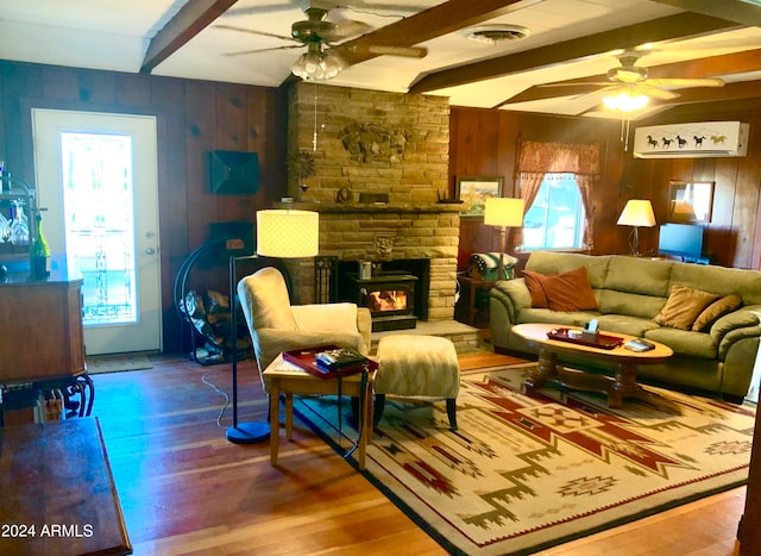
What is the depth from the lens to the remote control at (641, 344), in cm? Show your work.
Edges: (623, 343), (655, 347)
Actual size across the view ≈ 22.7 cm
Apparent size = √((655 - 623)² + (347 - 343)²) = 32 px
Focal length ≈ 630 px
Distance from the camera = focal length · actual size / apparent size = 630 · 22.7 / 32 = 446.9 cm
